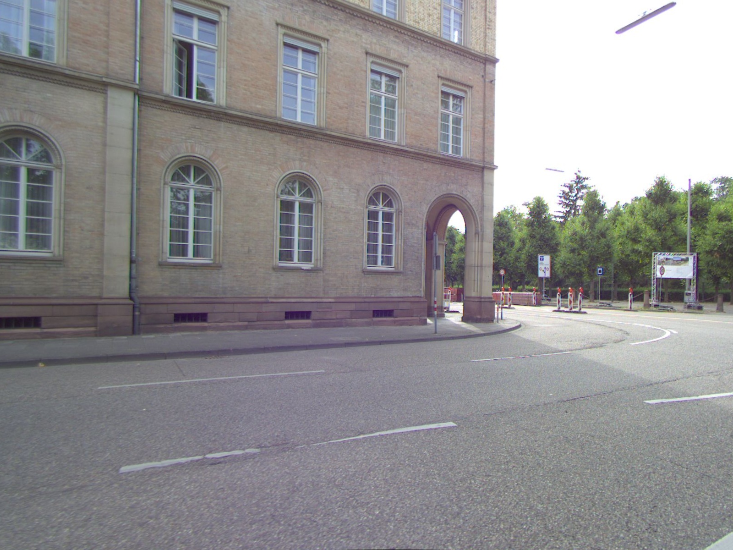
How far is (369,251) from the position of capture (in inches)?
607

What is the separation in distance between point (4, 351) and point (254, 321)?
5.62 metres

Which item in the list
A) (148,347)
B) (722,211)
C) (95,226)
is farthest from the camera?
(722,211)

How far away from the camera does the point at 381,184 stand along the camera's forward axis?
15496mm

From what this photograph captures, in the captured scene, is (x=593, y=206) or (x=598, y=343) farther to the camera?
(x=593, y=206)

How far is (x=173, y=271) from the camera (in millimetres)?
12357

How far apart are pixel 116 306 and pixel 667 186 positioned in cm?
4009

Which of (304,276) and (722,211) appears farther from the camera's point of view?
(722,211)

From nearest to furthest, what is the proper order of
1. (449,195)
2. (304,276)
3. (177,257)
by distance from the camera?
(177,257), (304,276), (449,195)

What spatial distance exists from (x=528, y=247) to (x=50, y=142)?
44.2 metres

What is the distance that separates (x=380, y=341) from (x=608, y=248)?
37.0 m

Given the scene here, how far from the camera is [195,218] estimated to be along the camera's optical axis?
1324 cm

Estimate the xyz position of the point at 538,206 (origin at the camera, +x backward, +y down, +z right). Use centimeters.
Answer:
(-4856, -728, 1901)

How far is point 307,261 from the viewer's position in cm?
1436

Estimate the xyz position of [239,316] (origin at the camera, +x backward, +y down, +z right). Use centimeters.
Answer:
(-1309, 114, -360)

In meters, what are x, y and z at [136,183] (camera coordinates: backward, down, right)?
(-11.95, -2.26, -5.85)

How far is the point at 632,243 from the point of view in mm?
37357

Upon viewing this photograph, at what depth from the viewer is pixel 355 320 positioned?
1476 cm

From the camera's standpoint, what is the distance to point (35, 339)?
10.1m

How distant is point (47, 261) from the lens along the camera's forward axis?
10.8m

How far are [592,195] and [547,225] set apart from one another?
25.1 ft

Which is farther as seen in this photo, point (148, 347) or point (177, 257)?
point (177, 257)

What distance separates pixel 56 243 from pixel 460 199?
12648mm
